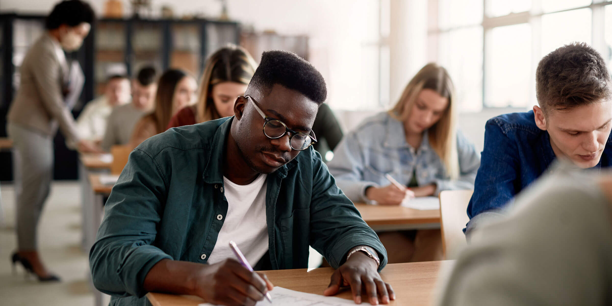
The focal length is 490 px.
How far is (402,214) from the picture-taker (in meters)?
2.00

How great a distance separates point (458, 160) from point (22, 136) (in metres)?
2.91

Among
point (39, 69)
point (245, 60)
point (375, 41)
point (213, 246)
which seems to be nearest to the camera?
point (213, 246)

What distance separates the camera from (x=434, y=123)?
104 inches

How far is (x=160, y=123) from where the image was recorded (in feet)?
10.5

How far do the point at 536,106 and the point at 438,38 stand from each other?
4.96 metres

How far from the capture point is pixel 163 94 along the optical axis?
3305 mm

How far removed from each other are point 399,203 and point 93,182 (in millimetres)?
1720

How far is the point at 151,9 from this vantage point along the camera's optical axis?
26.1ft

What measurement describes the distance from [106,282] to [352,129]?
189cm

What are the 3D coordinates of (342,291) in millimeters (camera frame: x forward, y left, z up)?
(1062, -80, -301)

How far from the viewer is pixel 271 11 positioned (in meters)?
8.28

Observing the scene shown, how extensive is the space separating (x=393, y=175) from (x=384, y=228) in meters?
0.66

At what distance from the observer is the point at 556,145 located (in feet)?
4.79

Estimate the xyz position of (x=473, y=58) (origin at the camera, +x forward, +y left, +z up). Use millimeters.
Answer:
(5551, -1911, 1071)

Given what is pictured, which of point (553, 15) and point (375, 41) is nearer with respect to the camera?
point (553, 15)

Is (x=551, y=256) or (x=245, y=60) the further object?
(x=245, y=60)

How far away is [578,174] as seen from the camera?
0.38 meters

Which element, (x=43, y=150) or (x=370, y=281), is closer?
(x=370, y=281)

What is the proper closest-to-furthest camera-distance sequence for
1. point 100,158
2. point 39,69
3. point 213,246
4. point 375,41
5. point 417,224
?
point 213,246, point 417,224, point 39,69, point 100,158, point 375,41

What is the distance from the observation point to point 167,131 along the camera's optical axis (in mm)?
1292

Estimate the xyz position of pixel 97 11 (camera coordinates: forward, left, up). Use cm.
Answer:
(797, 341, 231)

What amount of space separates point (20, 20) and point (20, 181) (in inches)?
202
